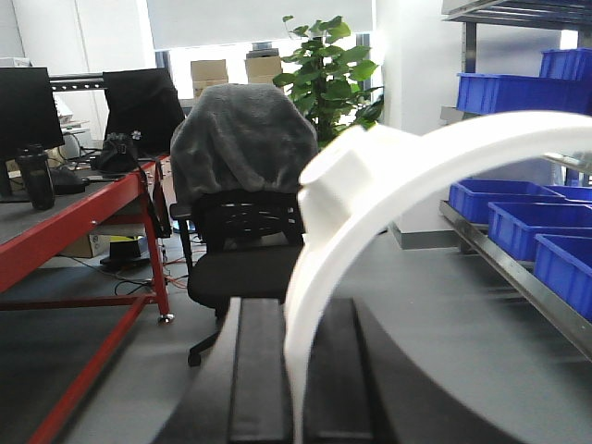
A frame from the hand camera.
distance from camera to the green plant located at 328,64 - 2.98 metres.
point 315,64 camera depth - 3.01 metres.
the green plant located at 328,64 to point 315,64 straight line - 0.09 metres.
camera-to-point 122,84 distance - 2.16 metres.
distance camera to point 147,351 - 2.01 metres.
line length point 552,243 to point 481,23 - 1.32 metres.
point-to-point distance point 461,247–point 122,84 - 2.02 metres.
